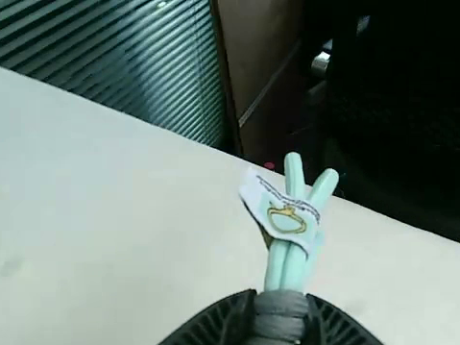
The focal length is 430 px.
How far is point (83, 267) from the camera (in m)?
0.380
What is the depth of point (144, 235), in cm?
40.6
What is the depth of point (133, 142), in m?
0.468
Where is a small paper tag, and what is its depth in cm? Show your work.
Location: (287, 218)
Edges: (239, 189), (318, 236)
Apparent size = √((318 - 239)² + (236 - 189)²) = 92 px
Real size ≈ 3.5 cm
Depth = focal length · real size / apparent size = 430 · 3.5 / 92 = 16.4 cm
